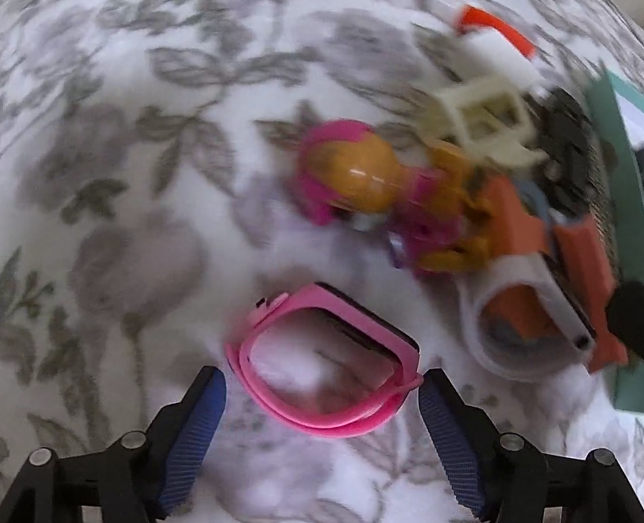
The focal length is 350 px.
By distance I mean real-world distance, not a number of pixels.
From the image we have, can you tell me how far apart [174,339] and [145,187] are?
0.067 m

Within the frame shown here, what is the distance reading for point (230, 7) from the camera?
0.165 metres

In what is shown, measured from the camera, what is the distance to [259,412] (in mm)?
121

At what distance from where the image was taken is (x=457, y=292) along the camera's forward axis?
13.8 centimetres

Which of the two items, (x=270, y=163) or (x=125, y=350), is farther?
(x=270, y=163)

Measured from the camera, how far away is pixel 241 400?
0.121 meters

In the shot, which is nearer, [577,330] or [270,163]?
[577,330]

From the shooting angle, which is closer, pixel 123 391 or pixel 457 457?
pixel 457 457

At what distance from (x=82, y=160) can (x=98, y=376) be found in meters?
0.104

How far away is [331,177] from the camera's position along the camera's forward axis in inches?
4.41

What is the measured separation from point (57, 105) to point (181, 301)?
5.83 inches

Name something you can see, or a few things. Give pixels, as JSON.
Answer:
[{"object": "pink silicone watch band", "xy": [329, 368]}]

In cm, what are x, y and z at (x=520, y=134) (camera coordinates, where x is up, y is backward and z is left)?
(6.0, -13.3, -9.1)

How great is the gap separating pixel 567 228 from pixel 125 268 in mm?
180

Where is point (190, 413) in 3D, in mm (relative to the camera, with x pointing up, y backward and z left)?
(-40, -81, 35)

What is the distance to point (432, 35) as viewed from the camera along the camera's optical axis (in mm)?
171

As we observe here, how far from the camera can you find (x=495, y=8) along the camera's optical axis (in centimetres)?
18.7

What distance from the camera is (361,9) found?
171 mm
